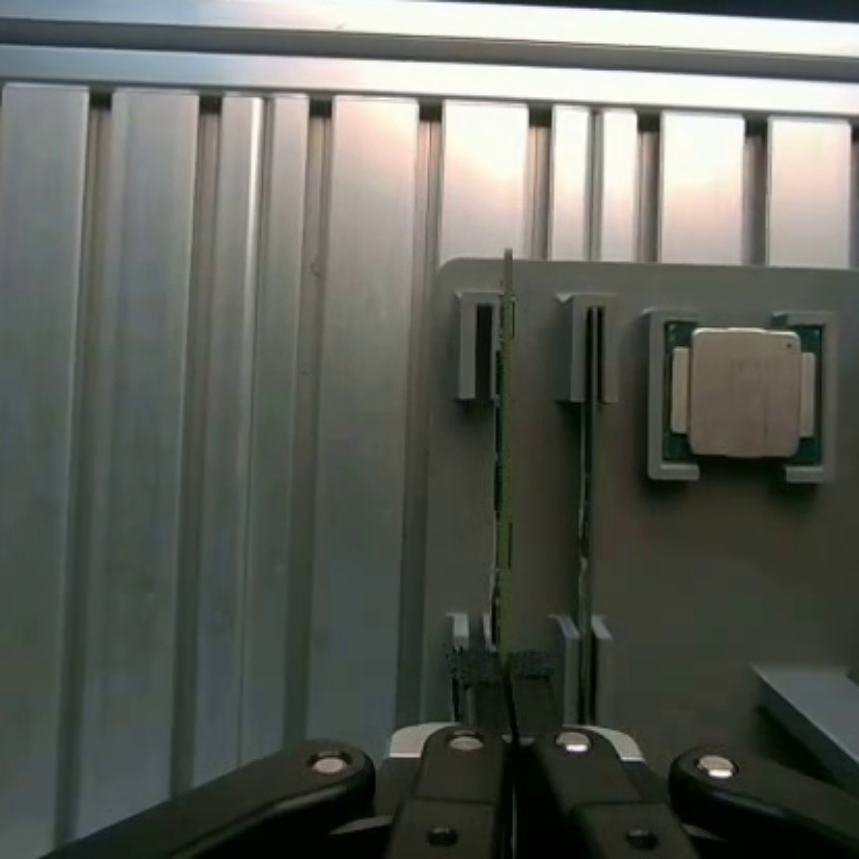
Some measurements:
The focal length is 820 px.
Question: how wide would u say the square silver processor chip is
(Unit: cm) Number only.
Answer: 3.7

